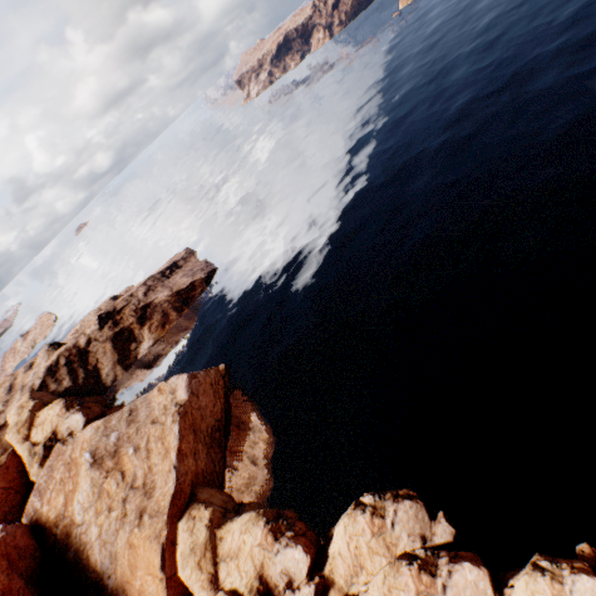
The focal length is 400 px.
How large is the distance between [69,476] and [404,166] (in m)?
58.1

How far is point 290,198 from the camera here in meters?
76.8

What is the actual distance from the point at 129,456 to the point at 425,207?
43.1m

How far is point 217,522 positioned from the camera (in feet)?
113

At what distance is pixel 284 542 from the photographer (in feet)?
99.6

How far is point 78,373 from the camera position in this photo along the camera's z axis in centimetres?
7425

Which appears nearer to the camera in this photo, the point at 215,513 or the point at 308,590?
the point at 308,590

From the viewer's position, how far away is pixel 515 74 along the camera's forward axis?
52830mm

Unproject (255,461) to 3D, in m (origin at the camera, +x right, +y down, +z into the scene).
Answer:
(-4.06, 15.52, 41.13)

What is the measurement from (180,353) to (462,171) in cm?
4946

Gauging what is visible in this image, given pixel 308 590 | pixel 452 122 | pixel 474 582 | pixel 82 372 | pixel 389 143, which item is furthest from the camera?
pixel 82 372

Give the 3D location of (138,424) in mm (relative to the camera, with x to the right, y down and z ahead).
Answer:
(-17180, 13332, 45776)

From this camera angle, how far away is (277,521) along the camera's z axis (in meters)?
31.8

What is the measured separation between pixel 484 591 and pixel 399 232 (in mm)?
34995

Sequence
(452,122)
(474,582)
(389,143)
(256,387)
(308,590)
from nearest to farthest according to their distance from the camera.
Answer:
(474,582), (308,590), (256,387), (452,122), (389,143)

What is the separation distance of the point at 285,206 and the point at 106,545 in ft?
184

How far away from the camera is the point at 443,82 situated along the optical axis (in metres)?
65.7

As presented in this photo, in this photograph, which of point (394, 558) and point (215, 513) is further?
point (215, 513)

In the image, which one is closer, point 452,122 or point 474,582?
point 474,582

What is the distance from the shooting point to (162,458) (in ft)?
133

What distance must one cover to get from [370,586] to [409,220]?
3648cm

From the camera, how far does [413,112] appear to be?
65981 mm

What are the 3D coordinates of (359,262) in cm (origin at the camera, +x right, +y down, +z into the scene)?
(776, -471, 4972)
